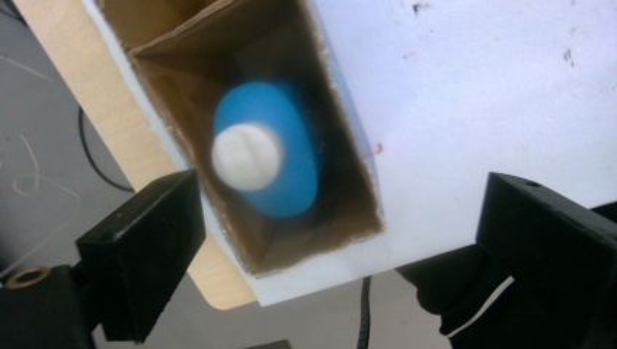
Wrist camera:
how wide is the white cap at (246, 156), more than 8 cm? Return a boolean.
False

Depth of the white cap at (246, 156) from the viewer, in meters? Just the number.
0.145

